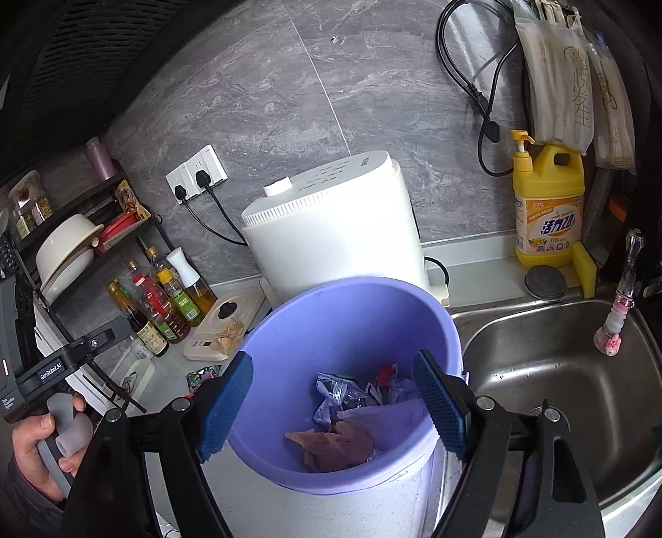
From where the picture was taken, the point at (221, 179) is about 19.3 inches away.
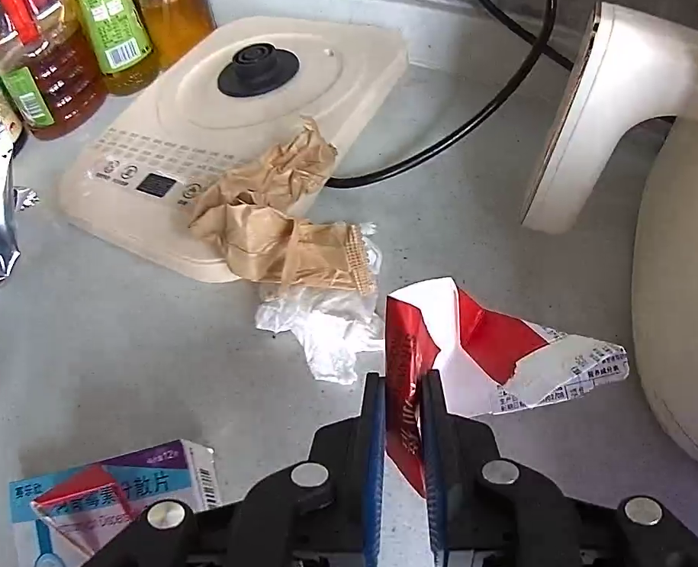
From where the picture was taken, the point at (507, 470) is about 3.0 inches away.
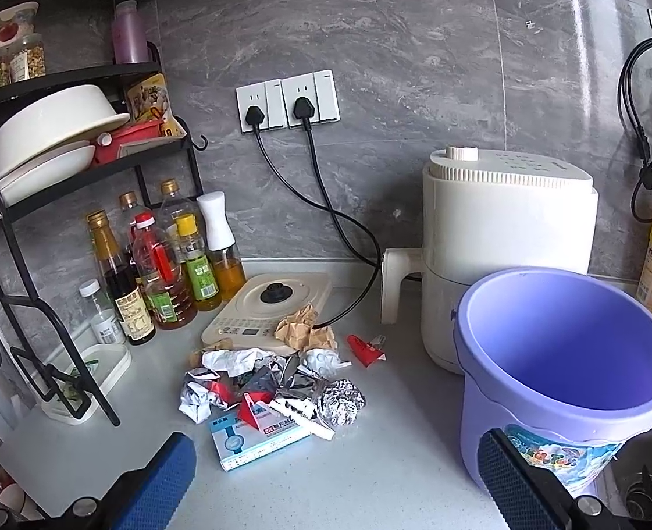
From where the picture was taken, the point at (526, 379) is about 13.0 inches away.
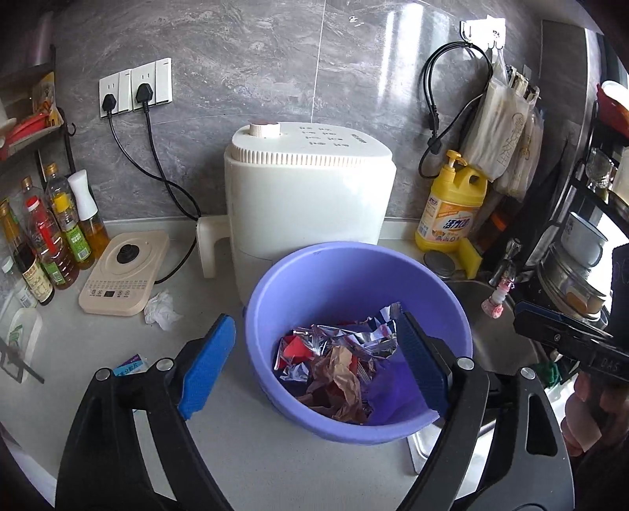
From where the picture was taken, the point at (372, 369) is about 9.3 inches away.
